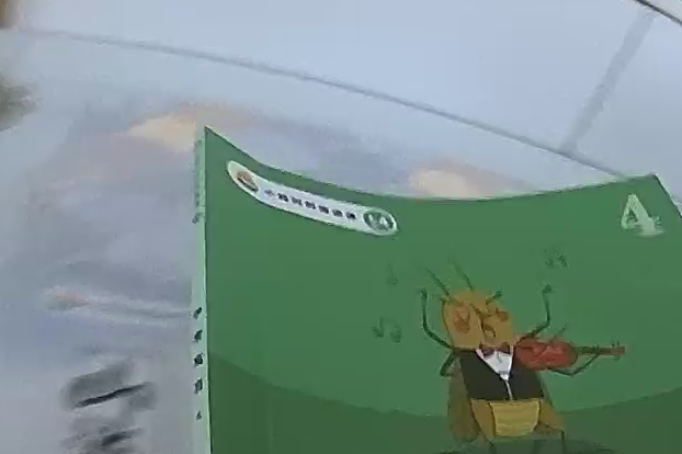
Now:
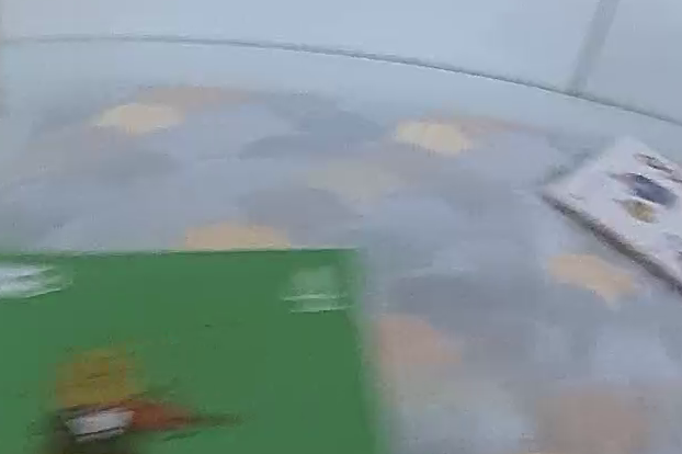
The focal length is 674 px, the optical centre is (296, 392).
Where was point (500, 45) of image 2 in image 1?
[505, 103]
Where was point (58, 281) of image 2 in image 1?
moved
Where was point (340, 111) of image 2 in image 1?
[362, 151]
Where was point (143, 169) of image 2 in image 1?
[186, 187]
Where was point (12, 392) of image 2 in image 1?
moved
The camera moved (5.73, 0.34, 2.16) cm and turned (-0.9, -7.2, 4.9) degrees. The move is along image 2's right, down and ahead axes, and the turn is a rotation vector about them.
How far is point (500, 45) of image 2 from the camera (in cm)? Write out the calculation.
Same point in image 1: (505, 103)
Lens distortion: too large to triangulate
Estimated depth ≈ 46.9 cm
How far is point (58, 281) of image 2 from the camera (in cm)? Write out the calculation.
Same point in image 1: it moved, so can't triangulate
Estimated depth ≈ 19.8 cm
